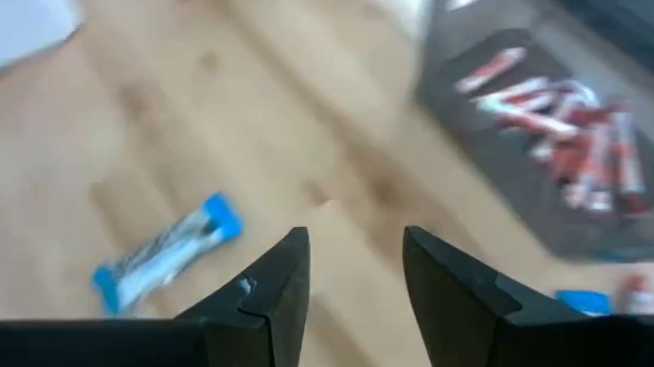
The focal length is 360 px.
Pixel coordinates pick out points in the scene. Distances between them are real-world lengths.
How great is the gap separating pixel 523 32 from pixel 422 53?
0.296ft

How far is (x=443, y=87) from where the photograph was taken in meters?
0.28

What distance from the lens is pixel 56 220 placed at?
248 millimetres

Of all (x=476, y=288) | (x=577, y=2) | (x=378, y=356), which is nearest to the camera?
(x=476, y=288)

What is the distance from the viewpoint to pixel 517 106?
255mm

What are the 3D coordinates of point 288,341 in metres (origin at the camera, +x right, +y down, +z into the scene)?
(-0.008, 0.031, 0.071)

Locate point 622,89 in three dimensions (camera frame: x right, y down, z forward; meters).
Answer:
(0.229, -0.073, 0.276)

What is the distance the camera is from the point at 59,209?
25.1cm

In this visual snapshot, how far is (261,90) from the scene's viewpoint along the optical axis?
0.29 m

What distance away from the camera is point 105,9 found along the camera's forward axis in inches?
12.49

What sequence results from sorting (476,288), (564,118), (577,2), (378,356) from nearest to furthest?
(476,288) → (378,356) → (564,118) → (577,2)

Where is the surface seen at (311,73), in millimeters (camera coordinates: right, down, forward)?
(-12, -88, 291)

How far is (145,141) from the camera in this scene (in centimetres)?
27.0

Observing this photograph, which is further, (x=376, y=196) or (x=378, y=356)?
(x=376, y=196)

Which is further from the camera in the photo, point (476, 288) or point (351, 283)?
point (351, 283)

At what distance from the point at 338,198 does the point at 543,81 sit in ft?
0.59

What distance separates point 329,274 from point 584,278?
6.54 inches

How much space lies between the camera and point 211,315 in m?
0.06

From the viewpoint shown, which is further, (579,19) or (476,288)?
(579,19)

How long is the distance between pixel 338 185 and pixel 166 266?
0.12 m

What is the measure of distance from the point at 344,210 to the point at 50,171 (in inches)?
8.41

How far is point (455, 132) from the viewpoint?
0.855 feet

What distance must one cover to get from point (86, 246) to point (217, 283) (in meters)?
0.09
